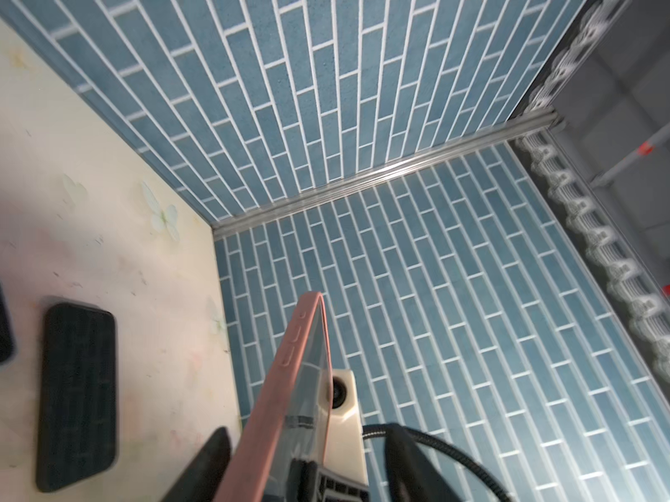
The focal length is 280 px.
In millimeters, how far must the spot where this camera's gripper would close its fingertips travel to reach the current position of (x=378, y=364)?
601

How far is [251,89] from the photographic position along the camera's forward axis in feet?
1.61

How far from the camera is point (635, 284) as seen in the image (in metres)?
0.67

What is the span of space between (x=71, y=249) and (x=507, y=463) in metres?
0.81

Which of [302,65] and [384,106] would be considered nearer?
[302,65]

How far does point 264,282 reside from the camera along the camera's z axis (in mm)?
738

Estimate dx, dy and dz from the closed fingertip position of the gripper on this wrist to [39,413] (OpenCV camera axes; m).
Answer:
(-0.237, 0.067, 0.112)

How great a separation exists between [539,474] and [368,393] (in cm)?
34.9

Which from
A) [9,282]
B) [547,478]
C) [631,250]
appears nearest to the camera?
[9,282]

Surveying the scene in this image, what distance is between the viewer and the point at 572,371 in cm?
62.2

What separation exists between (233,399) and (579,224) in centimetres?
87.4

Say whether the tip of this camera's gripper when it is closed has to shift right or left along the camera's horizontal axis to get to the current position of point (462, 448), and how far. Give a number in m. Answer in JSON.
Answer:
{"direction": "right", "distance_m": 0.272}

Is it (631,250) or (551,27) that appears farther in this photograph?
(631,250)

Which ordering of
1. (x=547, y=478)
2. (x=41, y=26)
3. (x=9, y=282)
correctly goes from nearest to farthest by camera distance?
(x=9, y=282), (x=41, y=26), (x=547, y=478)

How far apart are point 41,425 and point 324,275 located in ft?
1.90

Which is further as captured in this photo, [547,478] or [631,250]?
[631,250]

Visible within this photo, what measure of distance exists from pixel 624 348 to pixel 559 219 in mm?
283

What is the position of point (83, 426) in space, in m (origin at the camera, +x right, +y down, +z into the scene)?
(-0.231, 0.150, 0.224)

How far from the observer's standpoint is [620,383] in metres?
0.61

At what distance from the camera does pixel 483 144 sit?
815mm

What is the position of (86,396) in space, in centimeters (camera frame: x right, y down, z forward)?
(-23.8, 12.9, 23.6)

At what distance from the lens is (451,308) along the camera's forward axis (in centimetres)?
68.2

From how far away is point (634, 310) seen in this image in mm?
656

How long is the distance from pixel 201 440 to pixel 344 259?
481mm

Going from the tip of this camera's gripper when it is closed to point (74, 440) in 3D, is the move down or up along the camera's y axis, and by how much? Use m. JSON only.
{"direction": "down", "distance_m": 0.096}

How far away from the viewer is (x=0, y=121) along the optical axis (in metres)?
0.25

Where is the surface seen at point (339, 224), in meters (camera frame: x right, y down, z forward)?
(0.006, -0.063, 0.780)
